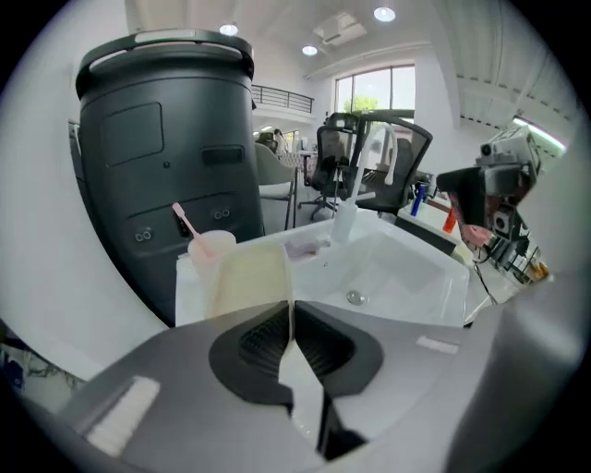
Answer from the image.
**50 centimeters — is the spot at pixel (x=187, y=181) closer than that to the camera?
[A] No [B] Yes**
B

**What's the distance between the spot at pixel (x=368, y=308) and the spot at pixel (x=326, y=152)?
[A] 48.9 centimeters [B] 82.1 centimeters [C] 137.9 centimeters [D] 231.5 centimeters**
C

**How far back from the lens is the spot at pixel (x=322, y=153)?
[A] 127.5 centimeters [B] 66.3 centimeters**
A

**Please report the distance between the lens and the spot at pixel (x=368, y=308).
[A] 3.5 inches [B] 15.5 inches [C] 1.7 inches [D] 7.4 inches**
B

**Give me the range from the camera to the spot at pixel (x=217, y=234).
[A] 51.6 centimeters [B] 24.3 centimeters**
B

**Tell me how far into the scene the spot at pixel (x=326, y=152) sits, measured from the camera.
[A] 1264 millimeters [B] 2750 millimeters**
A

